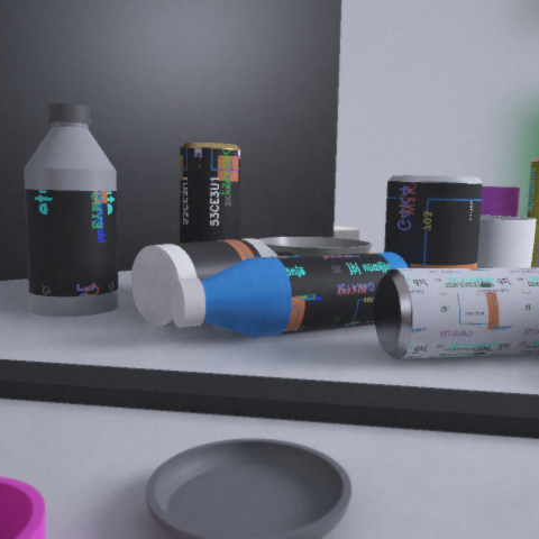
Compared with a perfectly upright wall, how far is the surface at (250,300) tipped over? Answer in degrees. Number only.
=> 7
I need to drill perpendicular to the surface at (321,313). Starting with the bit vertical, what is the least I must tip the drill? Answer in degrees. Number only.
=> 69
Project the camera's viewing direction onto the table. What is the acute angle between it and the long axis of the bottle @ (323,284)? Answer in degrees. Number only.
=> 64
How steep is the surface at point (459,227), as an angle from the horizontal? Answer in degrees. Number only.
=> 90
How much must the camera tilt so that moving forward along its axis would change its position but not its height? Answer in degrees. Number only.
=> 8
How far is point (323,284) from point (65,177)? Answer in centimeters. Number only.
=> 20.2
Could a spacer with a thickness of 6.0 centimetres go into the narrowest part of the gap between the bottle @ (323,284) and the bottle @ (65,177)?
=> Yes.
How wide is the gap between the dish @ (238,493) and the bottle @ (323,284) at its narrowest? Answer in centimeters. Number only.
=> 15.0
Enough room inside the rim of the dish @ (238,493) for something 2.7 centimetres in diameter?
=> Yes.
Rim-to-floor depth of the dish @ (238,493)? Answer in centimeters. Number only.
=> 0.7
